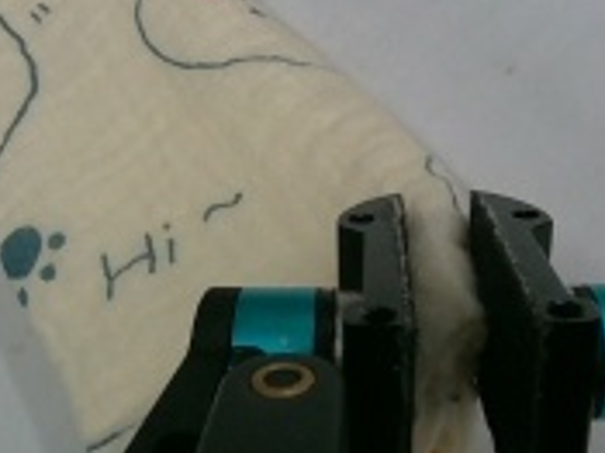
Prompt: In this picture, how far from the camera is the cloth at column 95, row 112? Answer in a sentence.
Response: In this image, the depth of the cloth at column 95, row 112 is roughly 0.170 m.

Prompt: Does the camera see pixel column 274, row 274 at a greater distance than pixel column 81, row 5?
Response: No

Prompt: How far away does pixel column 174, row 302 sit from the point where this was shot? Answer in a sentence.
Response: The range from the camera to pixel column 174, row 302 is 0.130 m.

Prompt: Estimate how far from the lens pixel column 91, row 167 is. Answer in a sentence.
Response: From the look of it, pixel column 91, row 167 is 0.162 m from the camera.

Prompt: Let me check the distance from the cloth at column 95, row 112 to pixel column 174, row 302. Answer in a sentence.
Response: Taking depth into account, the cloth at column 95, row 112 and pixel column 174, row 302 are 0.060 m apart.

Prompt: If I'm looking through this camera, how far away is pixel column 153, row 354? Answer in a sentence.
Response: From the lens, pixel column 153, row 354 is about 0.126 m away.

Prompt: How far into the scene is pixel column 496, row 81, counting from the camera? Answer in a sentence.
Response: From the viewpoint of this photo, pixel column 496, row 81 is 0.145 m away.

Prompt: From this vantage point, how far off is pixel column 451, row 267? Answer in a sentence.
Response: Pixel column 451, row 267 lies at roughly 0.101 m from the camera.

